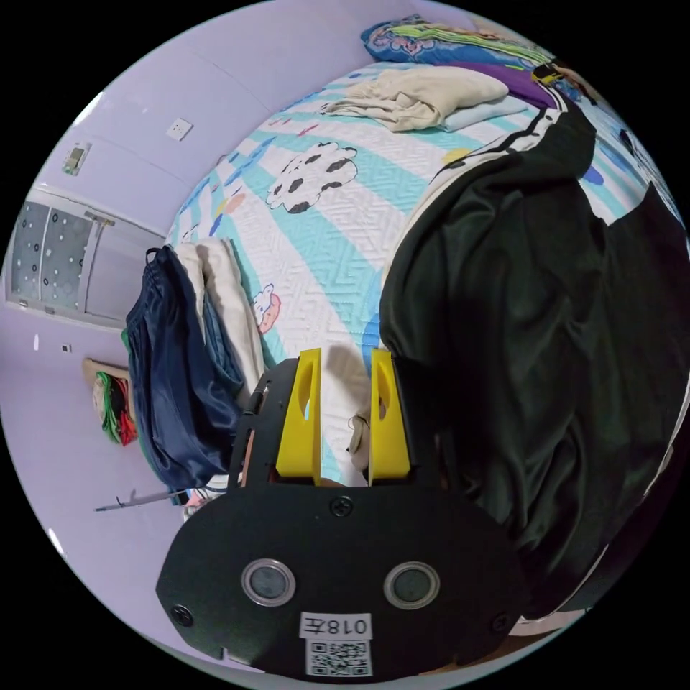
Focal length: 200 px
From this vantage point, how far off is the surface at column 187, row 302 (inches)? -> The camera is 10.2 inches from the surface at column 187, row 302.
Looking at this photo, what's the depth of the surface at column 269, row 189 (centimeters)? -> I'd say 36.1 centimeters.
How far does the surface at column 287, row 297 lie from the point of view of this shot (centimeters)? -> 28.0 centimeters, roughly.
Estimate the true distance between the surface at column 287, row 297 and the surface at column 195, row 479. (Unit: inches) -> roughly 12.9 inches
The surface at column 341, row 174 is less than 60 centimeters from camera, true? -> Yep.
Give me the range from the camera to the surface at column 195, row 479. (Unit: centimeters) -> Maybe 22.7 centimeters.
